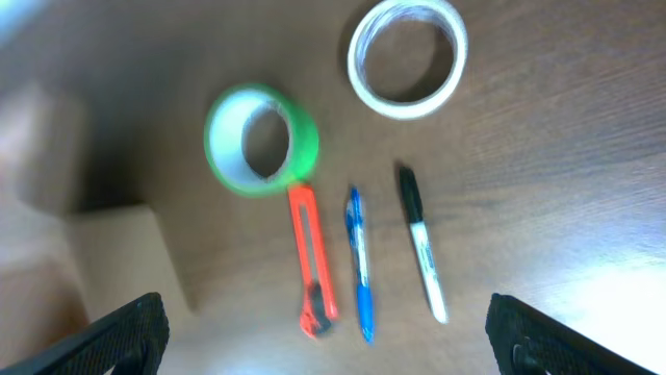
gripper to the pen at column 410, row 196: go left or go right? Right.
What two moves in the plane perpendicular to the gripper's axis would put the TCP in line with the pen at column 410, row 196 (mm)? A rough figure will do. Right 67 millimetres, then down 56 millimetres.
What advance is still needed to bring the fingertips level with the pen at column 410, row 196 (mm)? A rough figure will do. Approximately 188 millimetres.
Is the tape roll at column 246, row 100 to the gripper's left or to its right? Left.
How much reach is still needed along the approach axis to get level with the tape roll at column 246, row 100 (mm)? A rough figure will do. Approximately 224 millimetres.
